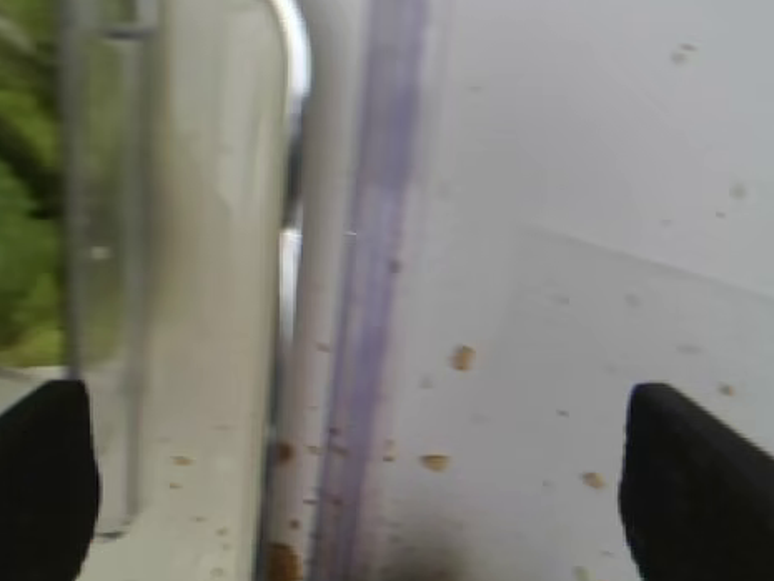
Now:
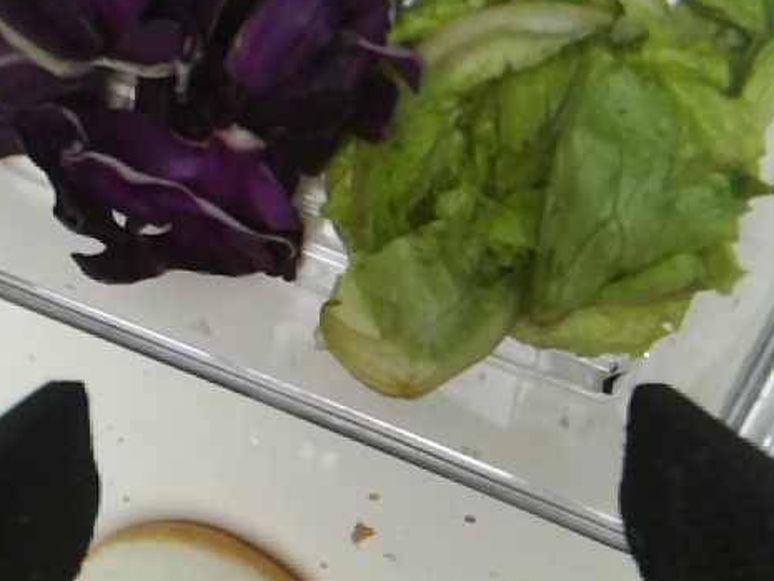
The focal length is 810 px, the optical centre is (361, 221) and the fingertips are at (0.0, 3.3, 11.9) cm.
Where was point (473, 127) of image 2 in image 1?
out of view
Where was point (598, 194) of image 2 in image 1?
out of view
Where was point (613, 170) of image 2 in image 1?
out of view
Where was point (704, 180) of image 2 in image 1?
[17, 207]
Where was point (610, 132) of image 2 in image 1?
out of view
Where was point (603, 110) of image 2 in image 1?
out of view
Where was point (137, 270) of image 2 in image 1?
out of view
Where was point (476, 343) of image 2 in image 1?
out of view
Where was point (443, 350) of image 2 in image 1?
out of view
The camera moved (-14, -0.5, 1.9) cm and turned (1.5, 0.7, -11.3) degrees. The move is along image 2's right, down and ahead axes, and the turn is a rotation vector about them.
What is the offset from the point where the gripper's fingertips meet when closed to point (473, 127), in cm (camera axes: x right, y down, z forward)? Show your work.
Same point in image 1: out of view, so can't triangulate
Depth ≈ 17.9 cm
Right of the camera = (x − centre x) × depth ÷ focal length = (473 − 361) × 17.9 ÷ 810 = 2.5 cm
Down from the camera = (y − centre y) × depth ÷ focal length = (127 − 221) × 17.9 ÷ 810 = -2.1 cm
Offset = (right, down, depth) − fingertips = (2.5, -2.1, 17.9) − (0.0, 3.3, 11.9) = (2.5, -5.4, 6.0) cm
Would closing now pinch that exact spot? no
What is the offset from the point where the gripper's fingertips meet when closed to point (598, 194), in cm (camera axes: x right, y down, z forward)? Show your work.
Same point in image 1: out of view, so can't triangulate
Depth ≈ 16.2 cm
Right of the camera = (x − centre x) × depth ÷ focal length = (598 − 361) × 16.2 ÷ 810 = 4.7 cm
Down from the camera = (y − centre y) × depth ÷ focal length = (194 − 221) × 16.2 ÷ 810 = -0.5 cm
Offset = (right, down, depth) − fingertips = (4.7, -0.5, 16.2) − (0.0, 3.3, 11.9) = (4.7, -3.8, 4.3) cm
Would closing now pinch that exact spot? no
